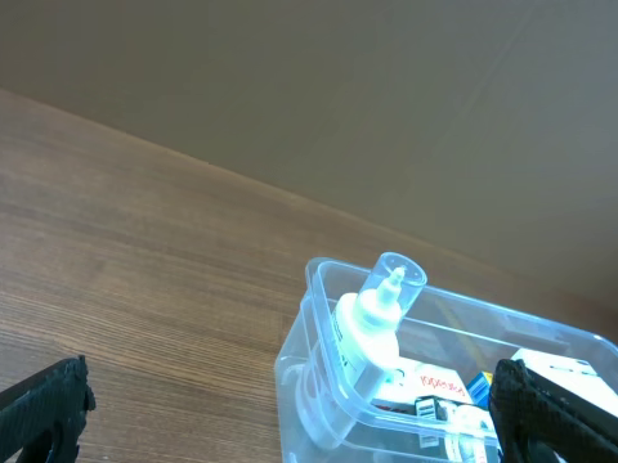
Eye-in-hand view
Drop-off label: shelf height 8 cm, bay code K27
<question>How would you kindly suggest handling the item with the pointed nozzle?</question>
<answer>Keep it upright and grip it gently.</answer>
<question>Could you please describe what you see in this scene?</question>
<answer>A clear bin sits on a brown wood-grain surface, holding a white bottle with a pointed tip and a few small boxes. Dark gripper fingers show at the lower left and lower right edges. Behind the surface is a plain greyish-brown area.</answer>
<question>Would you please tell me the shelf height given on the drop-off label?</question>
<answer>The shelf height on the label is 8 cm.</answer>
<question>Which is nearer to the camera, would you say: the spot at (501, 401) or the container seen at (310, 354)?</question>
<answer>spot at (501, 401)</answer>
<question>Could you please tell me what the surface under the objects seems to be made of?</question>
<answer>It seems to be made of wood, or something with a wood-grain finish.</answer>
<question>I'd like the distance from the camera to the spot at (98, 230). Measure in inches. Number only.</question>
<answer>14.8</answer>
